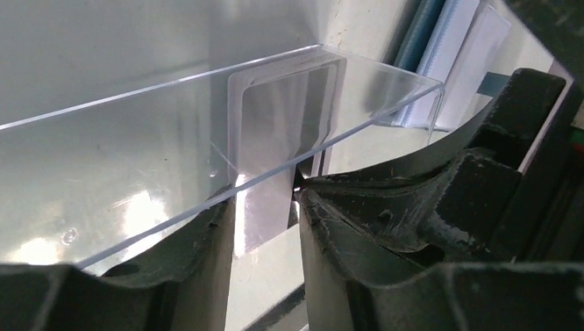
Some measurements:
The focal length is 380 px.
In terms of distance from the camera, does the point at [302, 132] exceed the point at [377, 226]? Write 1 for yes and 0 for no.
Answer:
1
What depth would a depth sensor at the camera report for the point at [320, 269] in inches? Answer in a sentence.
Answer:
Its depth is about 3.5 in.
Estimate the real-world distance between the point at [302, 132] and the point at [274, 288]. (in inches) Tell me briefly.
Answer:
Roughly 5.9 in.
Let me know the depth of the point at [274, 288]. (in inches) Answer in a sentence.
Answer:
That's 10.4 in.
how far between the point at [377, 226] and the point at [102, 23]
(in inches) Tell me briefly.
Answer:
About 4.0 in apart.
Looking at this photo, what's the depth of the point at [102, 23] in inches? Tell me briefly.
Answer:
Looks like 4.1 in.
